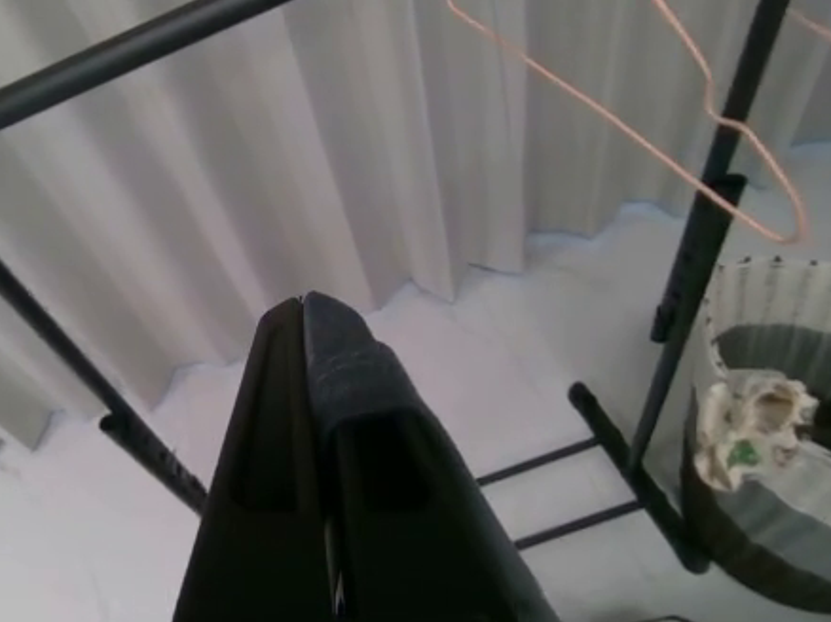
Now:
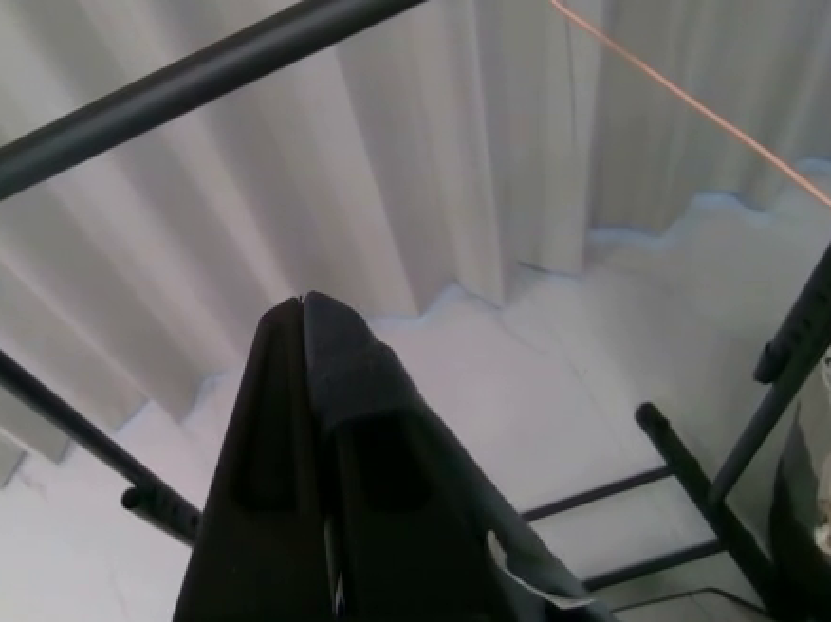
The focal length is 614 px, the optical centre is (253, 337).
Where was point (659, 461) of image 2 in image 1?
[588, 433]
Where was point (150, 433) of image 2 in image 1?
hidden
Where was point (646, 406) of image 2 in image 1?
[577, 385]
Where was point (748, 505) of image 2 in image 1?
[663, 469]
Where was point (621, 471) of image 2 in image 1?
[555, 443]
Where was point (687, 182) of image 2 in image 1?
[613, 190]
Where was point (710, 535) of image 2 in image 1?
[630, 496]
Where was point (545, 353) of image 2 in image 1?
[490, 343]
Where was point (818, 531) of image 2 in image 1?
[698, 462]
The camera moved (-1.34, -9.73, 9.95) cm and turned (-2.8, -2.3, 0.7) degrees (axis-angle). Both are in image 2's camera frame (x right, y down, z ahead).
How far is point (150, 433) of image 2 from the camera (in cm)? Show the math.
Same point in image 1: hidden, so can't triangulate
Estimated depth: about 158.8 cm
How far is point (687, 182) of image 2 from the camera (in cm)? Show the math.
Same point in image 1: (613, 190)
Lens distortion: small
Corrected for the turn = (613, 190) rotated by (2.8, 2.3, -0.7) degrees = (650, 149)
Shift in x = 650 - 687 = -37 px
Pixels from centre = 650 - 253 = 397 px
Depth = (focal length * move right - pixels from centre * move ahead) / shift = (614 * (-1.34) - 397 * 9.95) / (-37) = (-822.76 - 3950.15) / (-37) = -4772.91 / (-37) = 129.0 cm
